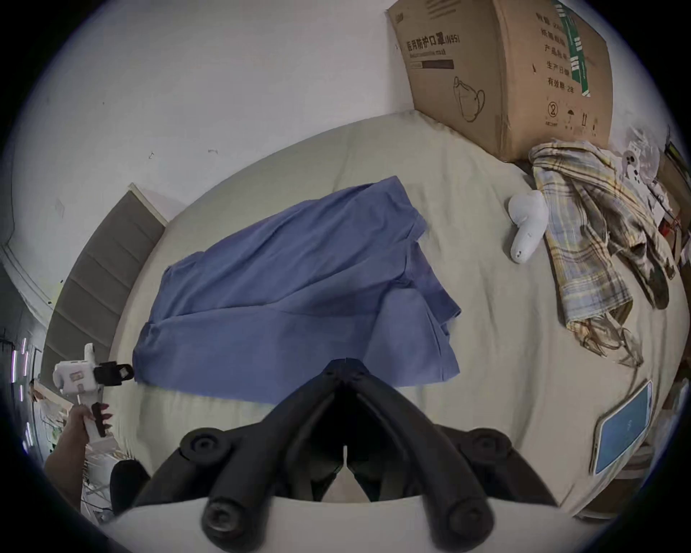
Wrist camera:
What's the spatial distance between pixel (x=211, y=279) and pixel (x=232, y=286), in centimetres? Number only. 6.4
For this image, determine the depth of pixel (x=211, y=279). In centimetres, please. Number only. 32.5
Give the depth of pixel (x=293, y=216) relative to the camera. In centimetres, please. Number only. 32.8
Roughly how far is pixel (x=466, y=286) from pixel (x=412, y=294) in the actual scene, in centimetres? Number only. 6.7
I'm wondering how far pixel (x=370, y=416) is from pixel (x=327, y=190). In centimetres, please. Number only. 40.2
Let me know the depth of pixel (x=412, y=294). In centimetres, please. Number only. 19.7
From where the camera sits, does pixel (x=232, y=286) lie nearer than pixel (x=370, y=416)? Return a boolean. false
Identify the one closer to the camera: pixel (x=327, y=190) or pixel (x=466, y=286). pixel (x=466, y=286)
